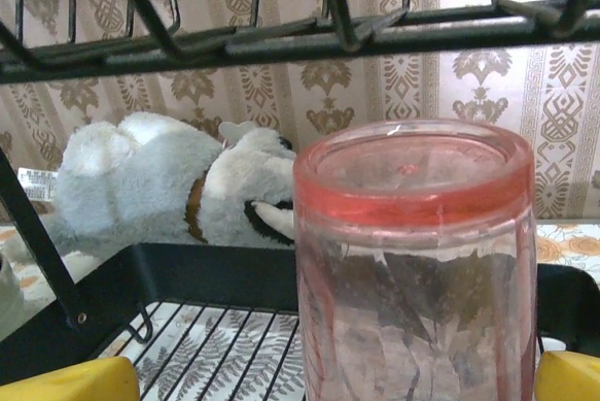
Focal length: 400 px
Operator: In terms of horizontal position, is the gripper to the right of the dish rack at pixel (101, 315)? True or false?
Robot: true
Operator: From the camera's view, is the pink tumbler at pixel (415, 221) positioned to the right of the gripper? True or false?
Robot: true
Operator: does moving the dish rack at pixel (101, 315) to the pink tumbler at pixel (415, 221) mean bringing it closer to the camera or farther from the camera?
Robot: closer
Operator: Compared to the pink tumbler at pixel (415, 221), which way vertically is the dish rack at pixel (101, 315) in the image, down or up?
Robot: down
